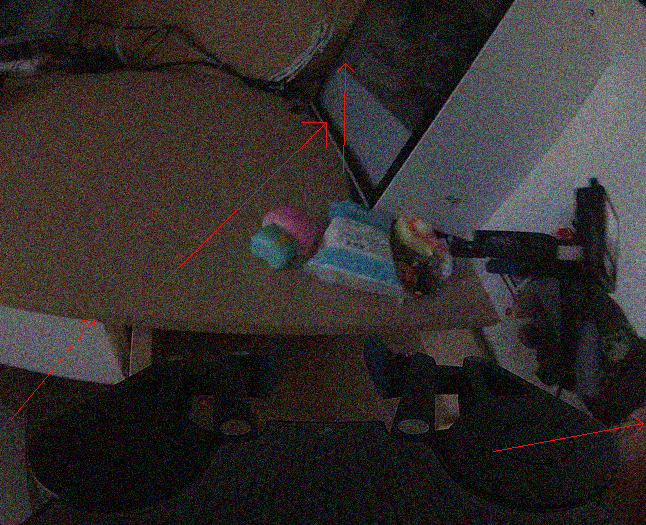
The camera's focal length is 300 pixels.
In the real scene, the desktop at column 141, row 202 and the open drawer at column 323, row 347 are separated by 26.4 cm, point to point.
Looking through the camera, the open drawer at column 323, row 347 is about 36.7 cm away.
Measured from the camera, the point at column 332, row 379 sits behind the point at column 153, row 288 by 16.0 cm.
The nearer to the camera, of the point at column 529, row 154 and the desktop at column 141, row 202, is the desktop at column 141, row 202.
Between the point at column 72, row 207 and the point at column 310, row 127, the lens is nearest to the point at column 72, row 207.
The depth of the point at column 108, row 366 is 22.4 cm.
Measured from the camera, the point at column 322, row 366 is 35.1 cm away.
